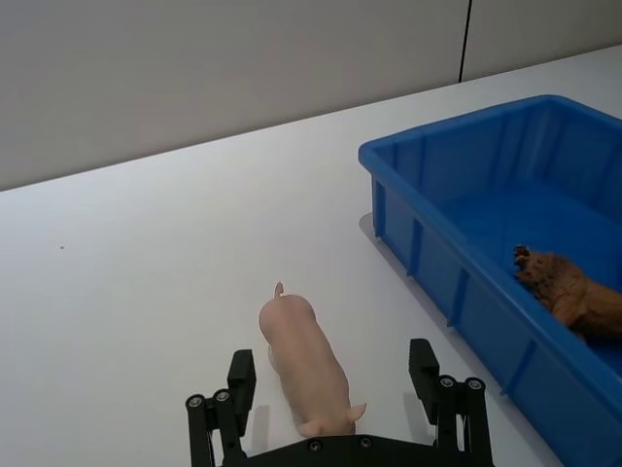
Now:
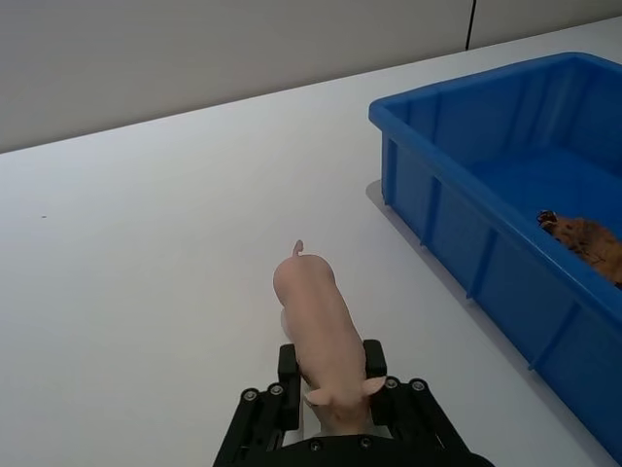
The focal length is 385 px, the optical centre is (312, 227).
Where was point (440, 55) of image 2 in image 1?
[434, 87]
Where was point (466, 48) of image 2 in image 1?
[459, 80]
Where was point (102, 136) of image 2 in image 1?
[115, 168]
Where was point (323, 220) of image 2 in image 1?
[318, 251]
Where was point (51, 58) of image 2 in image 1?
[70, 97]
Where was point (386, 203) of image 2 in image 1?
[376, 235]
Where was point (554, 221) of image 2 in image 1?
[526, 255]
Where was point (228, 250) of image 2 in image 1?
[230, 280]
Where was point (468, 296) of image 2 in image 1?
[449, 325]
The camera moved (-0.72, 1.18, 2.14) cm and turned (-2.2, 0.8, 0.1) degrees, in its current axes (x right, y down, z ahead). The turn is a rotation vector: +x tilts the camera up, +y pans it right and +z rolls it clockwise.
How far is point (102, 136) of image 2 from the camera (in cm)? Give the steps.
Same point in image 1: (115, 168)
Lens distortion: small
With the camera's turn undone = (115, 168) rotated by (2.2, -0.8, -0.1) degrees = (107, 153)
Disparity in y = 153 - 136 = 17 px
Pixels from centre = 153 - 227 = -74 px
Depth = (focal length · move down - pixels from centre · move ahead) / disparity = (385 · 1.18 - (-74) · 2.14) / 17 = (454.3 - (-158.36)) / 17 = 612.66 / 17 = 36.0 cm
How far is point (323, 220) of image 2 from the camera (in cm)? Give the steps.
Same point in image 1: (318, 251)
Lens distortion: small
With the camera's turn undone = (318, 251) rotated by (2.2, -0.8, -0.1) degrees = (313, 236)
Disparity in y = 236 - 220 = 16 px
Pixels from centre = 236 - 227 = 9 px
Depth = (focal length · move down - pixels from centre · move ahead) / disparity = (385 · 1.18 - 9 · 2.14) / 16 = (454.3 - 19.26) / 16 = 435.04 / 16 = 27.2 cm
